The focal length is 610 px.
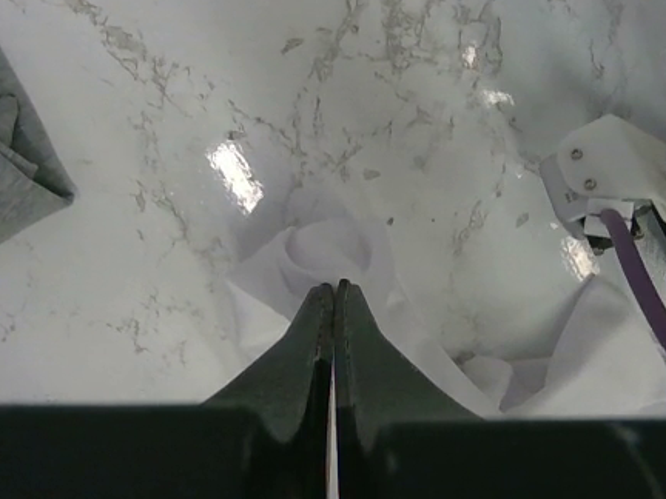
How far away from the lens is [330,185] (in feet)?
1.240

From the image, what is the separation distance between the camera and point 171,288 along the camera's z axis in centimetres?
39.0

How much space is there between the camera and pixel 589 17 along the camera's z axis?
0.359 meters

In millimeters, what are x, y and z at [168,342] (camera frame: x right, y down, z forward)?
(-107, 61, 400)

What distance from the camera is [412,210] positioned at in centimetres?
38.6

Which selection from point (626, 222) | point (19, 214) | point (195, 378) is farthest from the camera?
point (195, 378)

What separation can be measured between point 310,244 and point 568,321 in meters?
0.194

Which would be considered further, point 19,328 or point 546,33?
point 19,328

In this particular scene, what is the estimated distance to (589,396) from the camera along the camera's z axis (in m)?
0.392

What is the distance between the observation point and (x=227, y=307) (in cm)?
39.6

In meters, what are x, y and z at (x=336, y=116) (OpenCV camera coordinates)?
(0.002, -0.081, 0.366)

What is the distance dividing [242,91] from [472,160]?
14.9 cm

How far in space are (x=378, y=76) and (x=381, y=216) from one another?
0.286 feet

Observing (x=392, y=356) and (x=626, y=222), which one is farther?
(x=626, y=222)

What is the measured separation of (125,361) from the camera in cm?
40.2

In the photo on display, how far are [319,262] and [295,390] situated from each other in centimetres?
26.8

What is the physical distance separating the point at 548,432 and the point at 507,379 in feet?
1.281

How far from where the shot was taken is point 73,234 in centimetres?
37.5

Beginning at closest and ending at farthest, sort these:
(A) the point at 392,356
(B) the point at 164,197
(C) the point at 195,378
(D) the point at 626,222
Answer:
(A) the point at 392,356
(D) the point at 626,222
(B) the point at 164,197
(C) the point at 195,378

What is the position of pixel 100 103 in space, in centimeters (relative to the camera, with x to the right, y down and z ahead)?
(-13.7, -8.6, 35.4)

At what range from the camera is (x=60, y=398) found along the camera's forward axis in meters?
0.406

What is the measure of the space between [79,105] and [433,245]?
0.769 feet

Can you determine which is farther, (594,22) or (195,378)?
(195,378)
